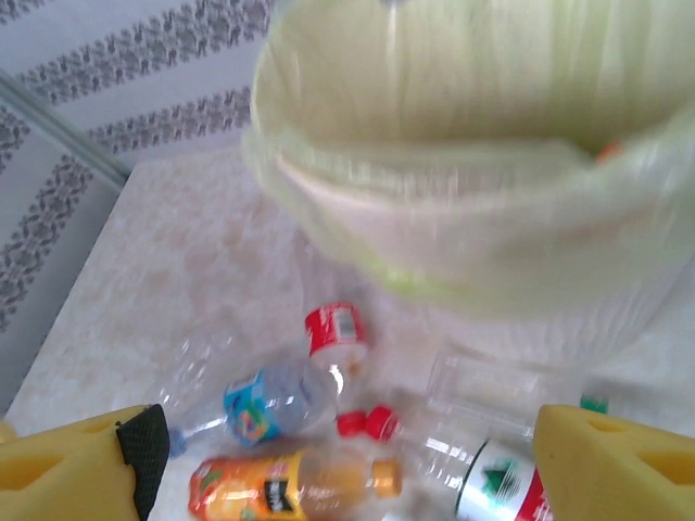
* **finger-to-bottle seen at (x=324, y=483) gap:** 318 mm.
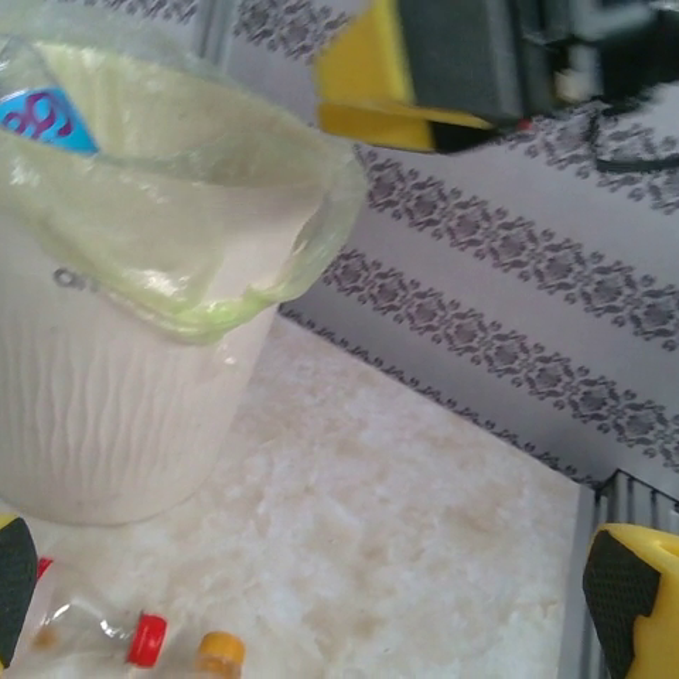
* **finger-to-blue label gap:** 294 mm.
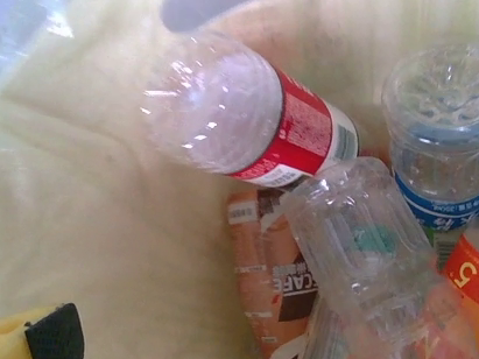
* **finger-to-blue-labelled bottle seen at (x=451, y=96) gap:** 167 mm.
